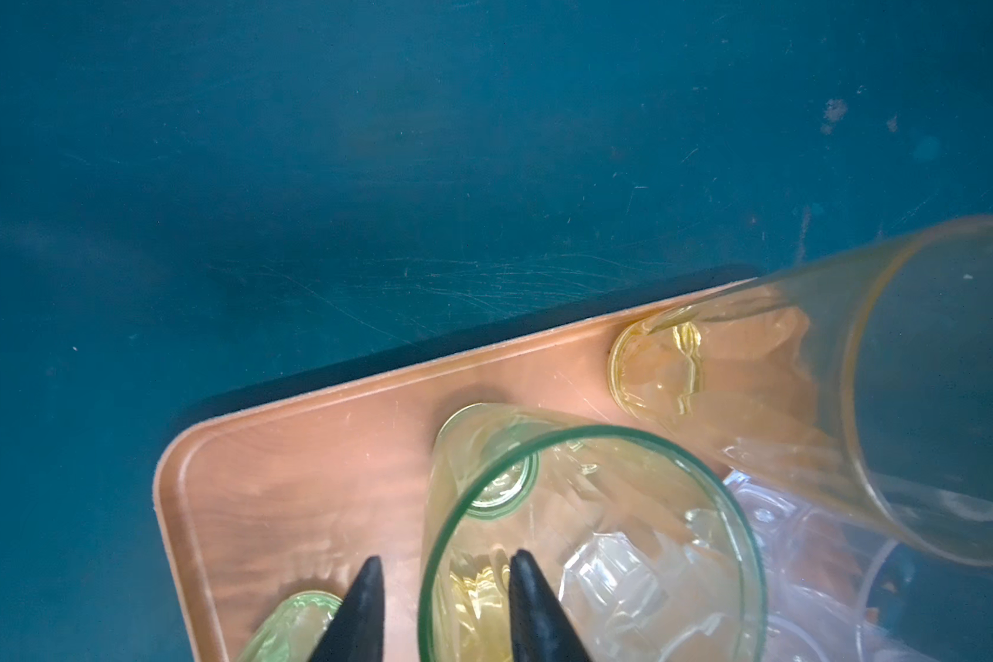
Input: Side offset from my fingertips to the orange tray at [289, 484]?
Output: left: 8.4 cm
Input: Say the depth of the orange tray.
Output: 22.0 cm
